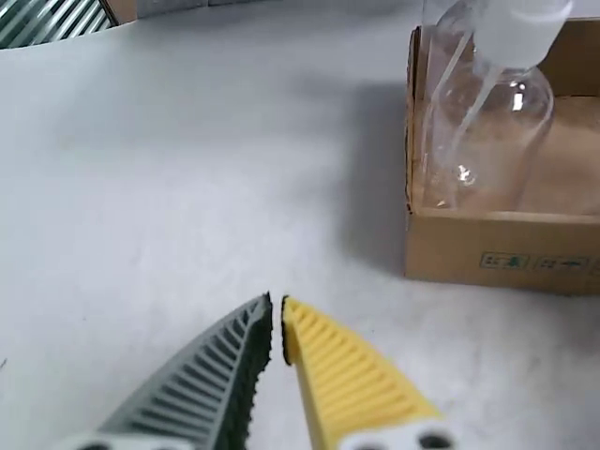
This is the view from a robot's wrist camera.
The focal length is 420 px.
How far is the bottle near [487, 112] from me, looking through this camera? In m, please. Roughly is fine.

0.16 metres

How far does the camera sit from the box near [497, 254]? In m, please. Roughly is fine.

0.18 metres

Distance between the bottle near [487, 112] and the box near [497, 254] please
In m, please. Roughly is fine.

0.06 metres

